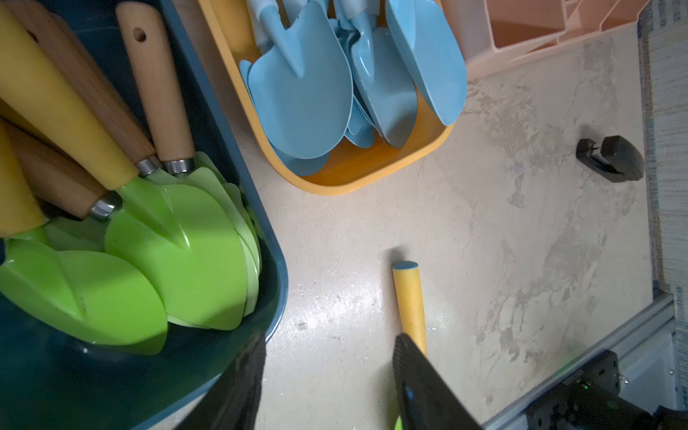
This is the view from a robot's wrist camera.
In the camera image, which side of the handle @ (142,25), left or right, is the one nearer the gripper?
Options: left | right
right

Ignoring the half of the frame that the handle is missing from, which half remains to look at, right or left?
Options: right | left
left

